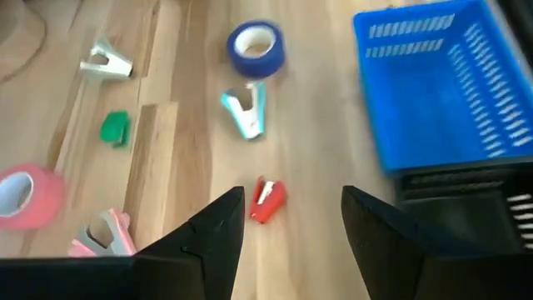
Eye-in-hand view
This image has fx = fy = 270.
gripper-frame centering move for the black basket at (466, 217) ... right 15.0 centimetres / down 7.2 centimetres
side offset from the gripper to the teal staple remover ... left 3.5 centimetres
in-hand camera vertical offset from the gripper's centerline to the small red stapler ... down 6.8 centimetres
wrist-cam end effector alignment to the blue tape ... left 2.7 centimetres / up 5.7 centimetres
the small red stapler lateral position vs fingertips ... left 1.3 centimetres
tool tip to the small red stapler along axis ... 10.8 centimetres
